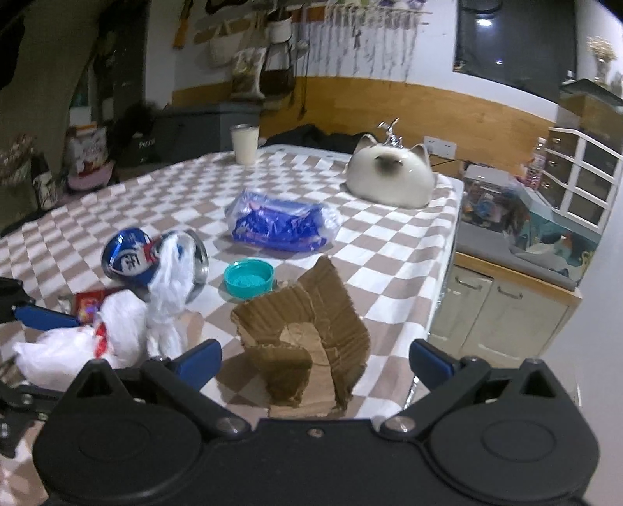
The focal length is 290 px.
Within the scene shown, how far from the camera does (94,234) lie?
1.197 feet

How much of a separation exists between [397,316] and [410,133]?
4.502ft

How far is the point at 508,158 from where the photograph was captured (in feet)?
3.723

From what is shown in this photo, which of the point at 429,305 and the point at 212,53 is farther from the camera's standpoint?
the point at 212,53

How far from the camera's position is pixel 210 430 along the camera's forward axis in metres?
0.053

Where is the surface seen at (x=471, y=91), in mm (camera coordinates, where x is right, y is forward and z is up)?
(754, 1086, 879)

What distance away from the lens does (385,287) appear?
298 millimetres

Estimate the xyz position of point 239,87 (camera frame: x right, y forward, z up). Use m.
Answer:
(-0.506, 1.535, 1.157)

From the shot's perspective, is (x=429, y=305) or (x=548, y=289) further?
(x=548, y=289)

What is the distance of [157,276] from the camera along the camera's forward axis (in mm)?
182

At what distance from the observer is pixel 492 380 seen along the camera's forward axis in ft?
0.239

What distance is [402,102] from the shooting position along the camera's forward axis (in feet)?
4.186

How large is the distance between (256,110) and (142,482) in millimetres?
1901

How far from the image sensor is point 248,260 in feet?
0.992

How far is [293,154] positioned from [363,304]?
61.9 centimetres

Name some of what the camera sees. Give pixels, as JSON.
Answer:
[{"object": "torn brown cardboard", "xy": [304, 343]}]

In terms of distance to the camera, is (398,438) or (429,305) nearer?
(398,438)

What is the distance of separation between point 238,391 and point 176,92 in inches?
101.59
